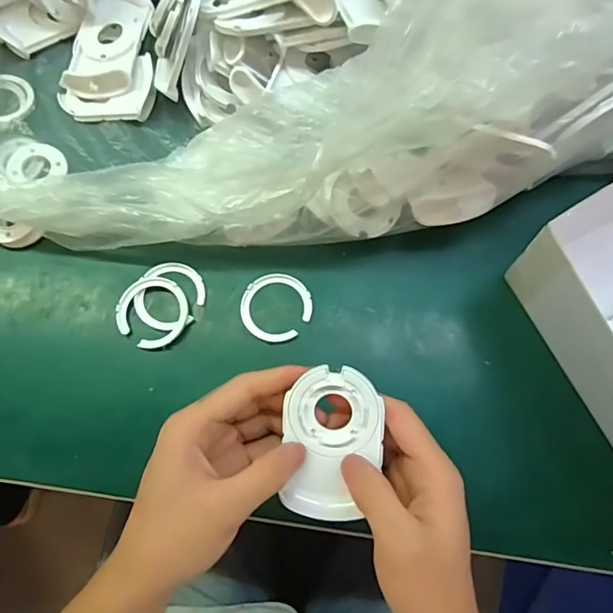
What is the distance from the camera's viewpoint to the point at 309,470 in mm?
279

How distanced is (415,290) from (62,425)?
267 mm

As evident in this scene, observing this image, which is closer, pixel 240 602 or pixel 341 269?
pixel 341 269

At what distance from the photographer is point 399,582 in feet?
0.779

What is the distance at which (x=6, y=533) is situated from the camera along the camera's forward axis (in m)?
1.065

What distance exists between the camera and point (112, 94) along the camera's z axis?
0.406 meters

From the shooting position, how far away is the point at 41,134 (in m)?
0.404

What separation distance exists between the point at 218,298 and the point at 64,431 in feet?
0.453

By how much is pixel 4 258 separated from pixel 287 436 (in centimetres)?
26.4

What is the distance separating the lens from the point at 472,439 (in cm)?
33.5

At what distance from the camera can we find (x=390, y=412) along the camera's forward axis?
10.90 inches

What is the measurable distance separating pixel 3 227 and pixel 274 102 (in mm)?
229

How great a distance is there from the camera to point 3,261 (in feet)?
1.231

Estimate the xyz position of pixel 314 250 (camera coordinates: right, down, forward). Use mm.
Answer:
(6, -42, 373)

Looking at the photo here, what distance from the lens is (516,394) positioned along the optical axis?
0.344 metres

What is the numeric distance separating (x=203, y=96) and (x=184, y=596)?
429 mm

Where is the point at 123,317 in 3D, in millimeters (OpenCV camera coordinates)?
(-133, 8, 354)

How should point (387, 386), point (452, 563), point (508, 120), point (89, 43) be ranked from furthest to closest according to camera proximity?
1. point (89, 43)
2. point (387, 386)
3. point (508, 120)
4. point (452, 563)

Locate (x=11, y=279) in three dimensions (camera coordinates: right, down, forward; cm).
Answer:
(-22.3, -2.0, 37.0)

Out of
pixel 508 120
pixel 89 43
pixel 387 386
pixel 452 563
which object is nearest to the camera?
pixel 452 563

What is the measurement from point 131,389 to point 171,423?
0.090 m
